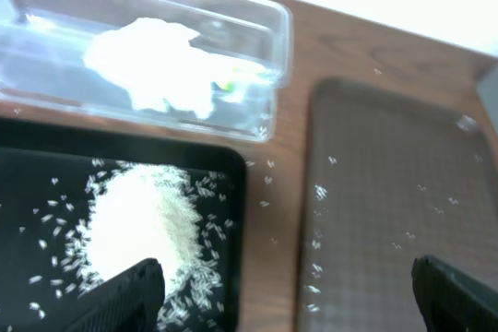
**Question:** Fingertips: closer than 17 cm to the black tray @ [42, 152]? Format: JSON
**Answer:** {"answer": false}

